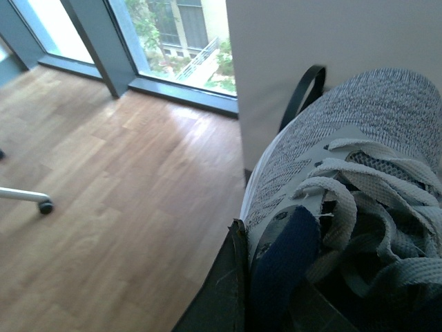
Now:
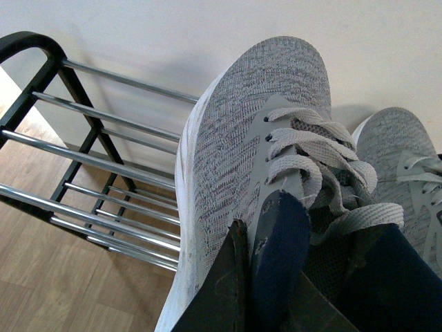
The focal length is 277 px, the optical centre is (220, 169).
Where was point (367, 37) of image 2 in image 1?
out of view
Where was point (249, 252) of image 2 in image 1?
on the gripper
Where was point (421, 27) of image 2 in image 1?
out of view
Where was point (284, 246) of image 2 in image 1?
on the gripper
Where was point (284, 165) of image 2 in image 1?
moved
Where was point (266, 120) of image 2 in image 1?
moved
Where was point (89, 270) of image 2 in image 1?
hidden
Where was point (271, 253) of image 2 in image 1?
on the gripper
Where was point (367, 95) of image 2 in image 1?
out of view
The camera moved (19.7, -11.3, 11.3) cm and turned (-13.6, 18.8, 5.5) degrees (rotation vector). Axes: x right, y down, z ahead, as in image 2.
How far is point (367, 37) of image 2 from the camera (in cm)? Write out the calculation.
In image 1: out of view, so can't triangulate
Depth ~ 25.0 cm
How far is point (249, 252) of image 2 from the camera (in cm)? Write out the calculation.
In image 1: it moves with the camera, so can't triangulate
Depth ~ 7.5 cm
